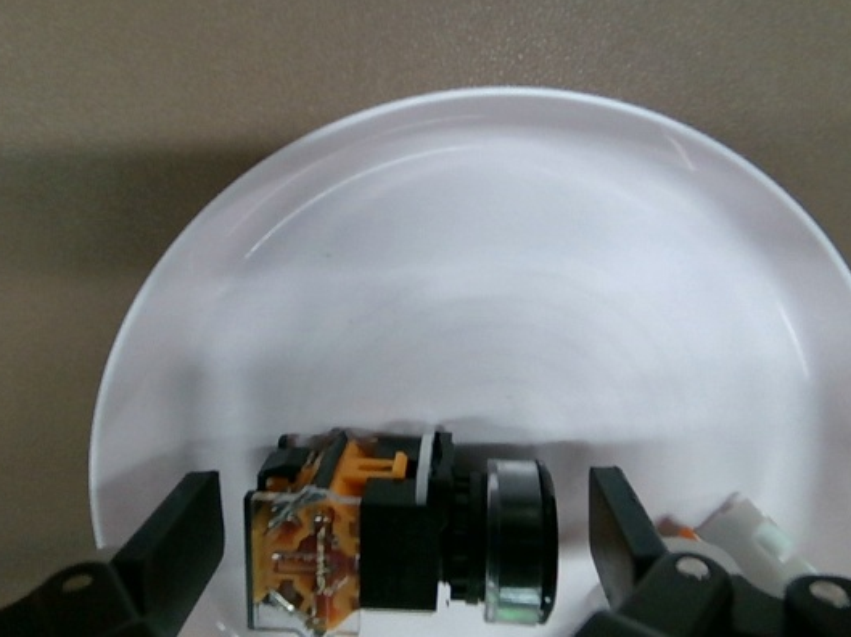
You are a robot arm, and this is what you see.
Prompt: How far are you from the orange switch at (394, 542)? Measure from the fingertips. Answer in centimeters. Round it. Format: JSON
Response: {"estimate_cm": 3}

Prompt: The gripper should point straight at the small whitish component at (734, 528). How far must it move in each in-plane direction in centimeters? Round it. Format: JSON Count right and up as positive.
Response: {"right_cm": 8, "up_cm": -1}

Prompt: vertical offset of the white plate at (538, 298) from the tool axis in the end effector's frame in centimeters? Round it. Format: JSON Count up as positive.
Response: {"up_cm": 5}

Prompt: The white plate at (538, 298) sideways from the fingers: how far in centimeters? Round it. Format: JSON Positive means right.
Response: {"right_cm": 3}

